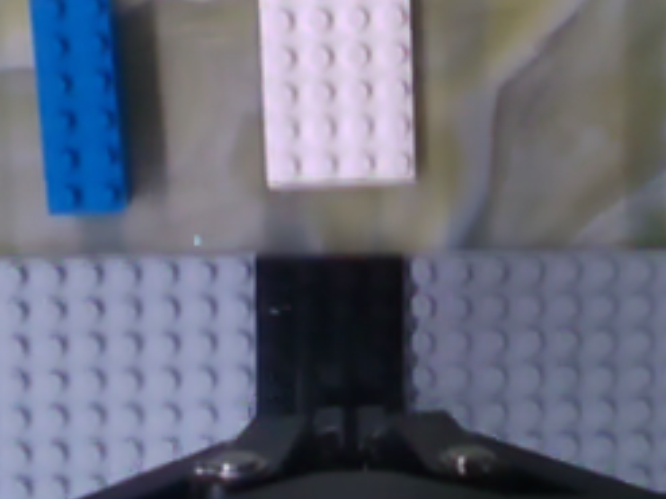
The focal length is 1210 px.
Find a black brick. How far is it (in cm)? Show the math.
Location: (330, 333)
Opposite edges: (257, 335), (408, 335)
Apparent size = 408 − 257 = 151 px
True size ≈ 3.3 cm
Distance = focal length × true size / apparent size = 1210 × 3.3 / 151 = 26.4 cm
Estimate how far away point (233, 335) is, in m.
0.27
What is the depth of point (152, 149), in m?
0.26
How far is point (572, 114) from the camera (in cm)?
26.6
